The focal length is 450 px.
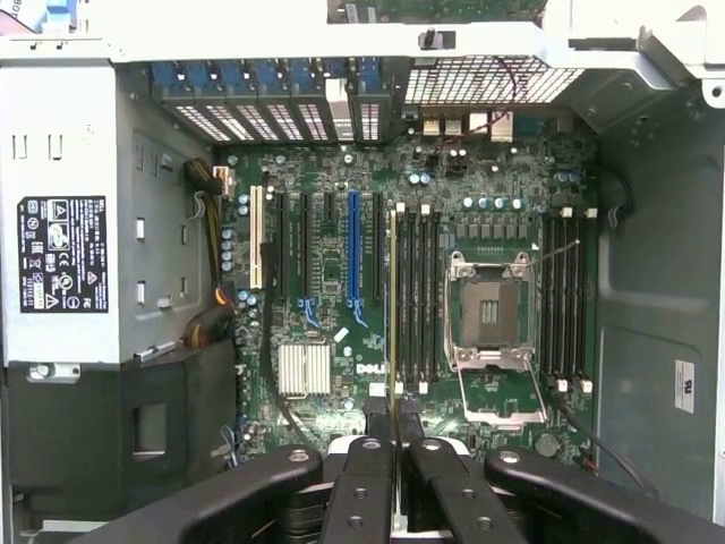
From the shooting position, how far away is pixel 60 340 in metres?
0.245

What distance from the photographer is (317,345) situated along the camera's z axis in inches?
15.15

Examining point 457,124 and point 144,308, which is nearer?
point 144,308

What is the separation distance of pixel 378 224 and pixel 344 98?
12.2cm

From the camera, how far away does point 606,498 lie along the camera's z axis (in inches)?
3.33

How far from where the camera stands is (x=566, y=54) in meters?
0.242

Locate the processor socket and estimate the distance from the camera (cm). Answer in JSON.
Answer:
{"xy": [489, 313], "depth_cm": 38.0}

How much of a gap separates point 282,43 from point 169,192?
0.135 metres

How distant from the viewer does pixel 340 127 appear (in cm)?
33.9

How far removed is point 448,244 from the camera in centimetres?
38.2

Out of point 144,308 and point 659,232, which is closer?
point 144,308

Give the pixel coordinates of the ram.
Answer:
(392,306)

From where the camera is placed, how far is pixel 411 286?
0.381 meters

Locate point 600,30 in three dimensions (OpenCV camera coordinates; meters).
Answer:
(0.131, -0.135, 0.241)

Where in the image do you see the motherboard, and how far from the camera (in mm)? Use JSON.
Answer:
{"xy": [341, 181], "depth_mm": 382}

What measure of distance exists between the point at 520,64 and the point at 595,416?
291 millimetres

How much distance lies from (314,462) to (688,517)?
71 mm

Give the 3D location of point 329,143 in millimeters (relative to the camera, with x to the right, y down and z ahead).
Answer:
(-28, -115, 382)

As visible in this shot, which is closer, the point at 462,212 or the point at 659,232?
the point at 659,232

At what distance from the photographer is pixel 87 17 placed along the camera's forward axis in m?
0.267
